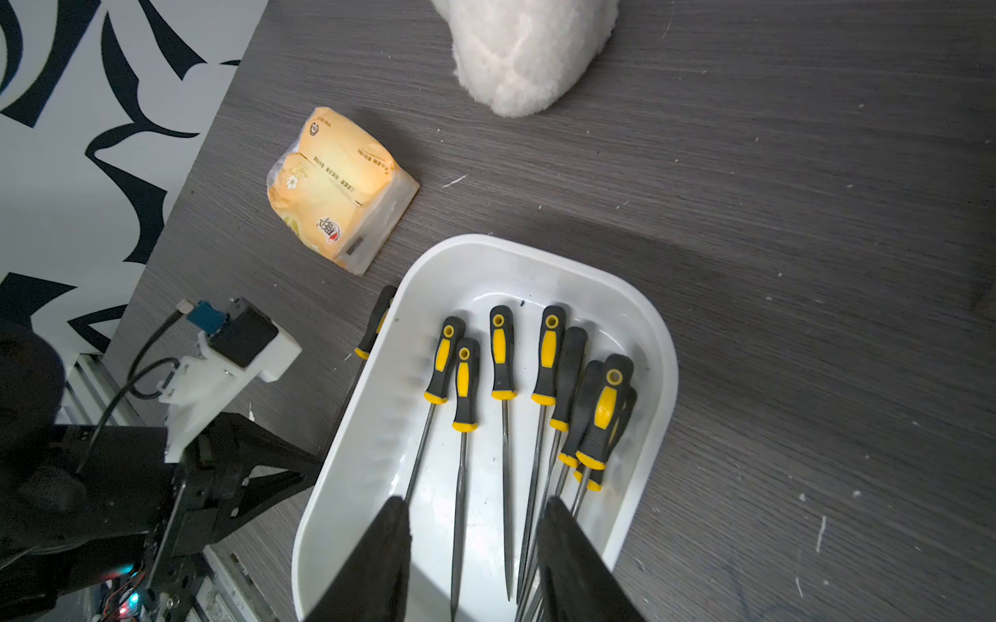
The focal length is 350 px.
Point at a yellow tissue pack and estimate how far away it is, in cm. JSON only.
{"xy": [334, 189], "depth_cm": 30.2}
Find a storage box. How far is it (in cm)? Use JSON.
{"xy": [663, 387], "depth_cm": 15.5}
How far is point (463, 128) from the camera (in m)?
0.31
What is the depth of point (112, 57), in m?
0.44
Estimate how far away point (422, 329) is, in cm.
24.6
